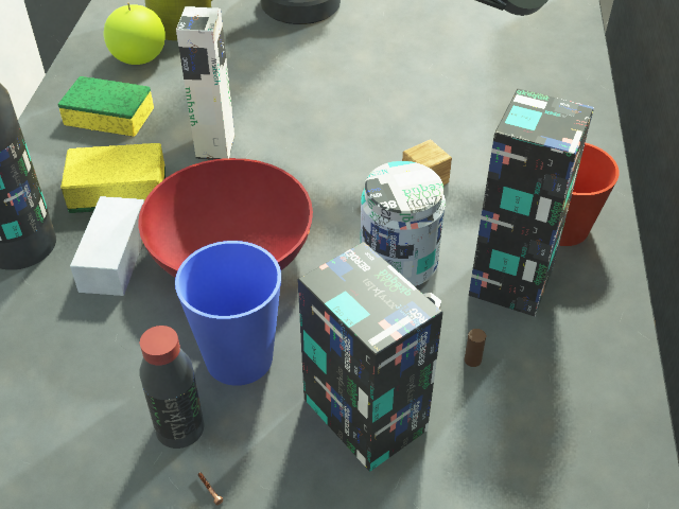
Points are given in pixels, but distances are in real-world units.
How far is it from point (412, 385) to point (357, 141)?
0.440 m

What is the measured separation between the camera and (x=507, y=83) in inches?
45.37

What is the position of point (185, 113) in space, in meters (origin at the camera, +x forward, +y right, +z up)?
(1.106, -0.196, 0.178)

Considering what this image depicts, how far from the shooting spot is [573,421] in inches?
31.02

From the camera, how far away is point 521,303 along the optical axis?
0.868 m

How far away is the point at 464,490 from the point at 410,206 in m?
0.264

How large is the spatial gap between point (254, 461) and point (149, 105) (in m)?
0.524

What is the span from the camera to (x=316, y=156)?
3.437 ft

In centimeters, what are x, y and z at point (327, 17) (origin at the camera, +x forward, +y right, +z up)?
(125.7, -1.8, 34.2)

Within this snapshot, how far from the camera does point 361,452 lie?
0.747 metres

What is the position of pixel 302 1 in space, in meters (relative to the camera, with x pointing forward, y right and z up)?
(1.229, -0.052, 0.357)

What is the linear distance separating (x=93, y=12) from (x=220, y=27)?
412 millimetres

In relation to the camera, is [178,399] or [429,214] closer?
[178,399]

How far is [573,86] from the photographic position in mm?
1148

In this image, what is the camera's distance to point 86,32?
1.238 metres

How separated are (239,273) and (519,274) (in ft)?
0.883

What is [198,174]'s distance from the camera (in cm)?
95.2

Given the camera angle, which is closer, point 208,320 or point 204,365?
point 208,320

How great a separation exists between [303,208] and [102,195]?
0.752 feet

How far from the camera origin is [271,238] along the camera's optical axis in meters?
0.943
